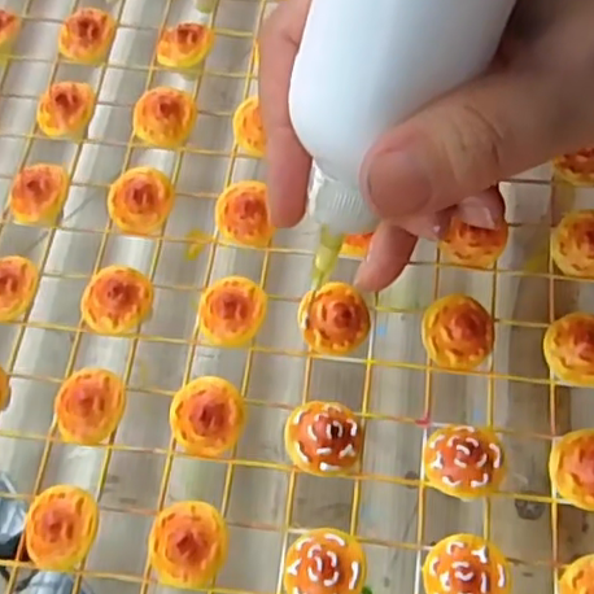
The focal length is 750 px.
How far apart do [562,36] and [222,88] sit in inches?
6.72

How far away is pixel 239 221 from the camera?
220 mm

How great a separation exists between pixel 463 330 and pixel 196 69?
125 millimetres

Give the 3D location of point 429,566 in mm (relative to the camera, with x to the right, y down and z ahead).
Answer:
(31, 63, 172)

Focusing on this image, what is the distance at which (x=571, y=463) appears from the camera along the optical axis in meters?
0.179

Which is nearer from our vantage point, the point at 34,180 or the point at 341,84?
the point at 341,84

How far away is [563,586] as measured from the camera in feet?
0.553

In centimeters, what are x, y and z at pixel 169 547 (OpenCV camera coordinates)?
(-3.0, 5.9, 17.6)

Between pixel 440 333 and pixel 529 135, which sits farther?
pixel 440 333

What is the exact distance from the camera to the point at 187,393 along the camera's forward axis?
19.6 centimetres

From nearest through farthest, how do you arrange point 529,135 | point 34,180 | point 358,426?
point 529,135 → point 358,426 → point 34,180

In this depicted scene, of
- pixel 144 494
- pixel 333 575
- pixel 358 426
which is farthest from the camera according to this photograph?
pixel 144 494

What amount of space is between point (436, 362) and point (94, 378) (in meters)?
0.090

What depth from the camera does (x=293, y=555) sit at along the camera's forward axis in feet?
0.579

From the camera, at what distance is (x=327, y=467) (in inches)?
7.26

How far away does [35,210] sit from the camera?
22.8 centimetres

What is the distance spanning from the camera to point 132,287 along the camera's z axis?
211 mm

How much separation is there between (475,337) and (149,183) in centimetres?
10.4

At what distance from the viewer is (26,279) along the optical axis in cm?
21.6

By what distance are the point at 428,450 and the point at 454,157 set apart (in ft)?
0.256

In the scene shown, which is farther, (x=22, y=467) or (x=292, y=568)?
(x=22, y=467)

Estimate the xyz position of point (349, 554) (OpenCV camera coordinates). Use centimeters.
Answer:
(1.2, 6.0, 17.3)
